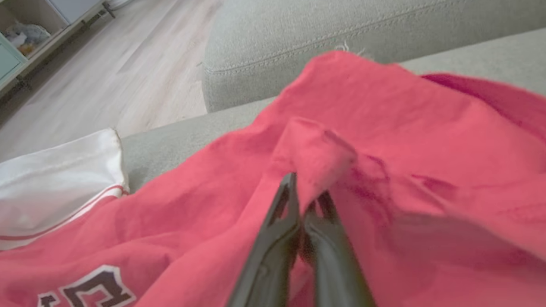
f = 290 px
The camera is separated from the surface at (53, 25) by 221.1 centimetres.
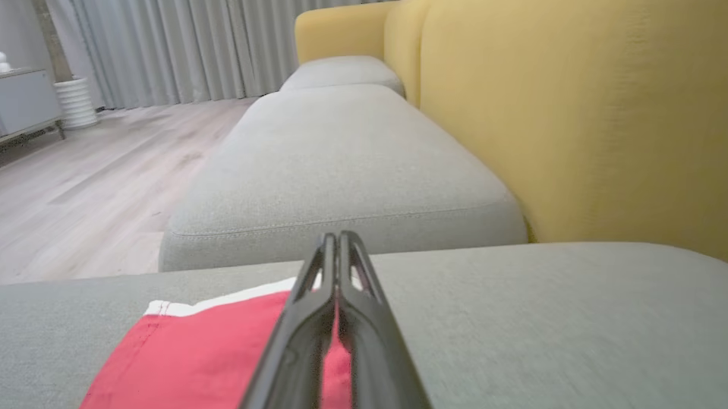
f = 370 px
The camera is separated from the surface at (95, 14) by 308.1 centimetres.
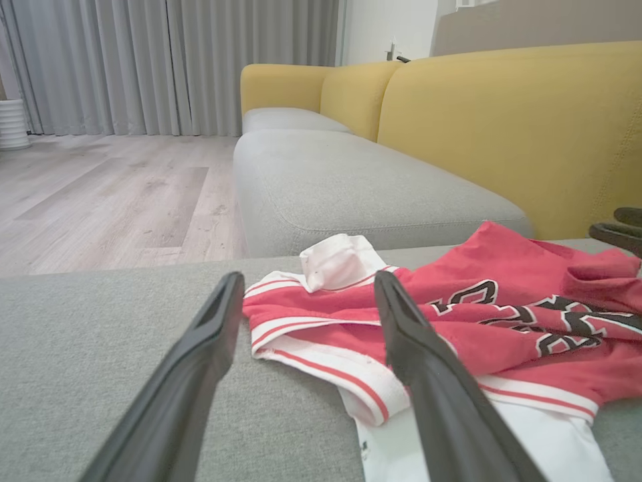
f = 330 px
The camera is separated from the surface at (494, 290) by 26.9 centimetres.
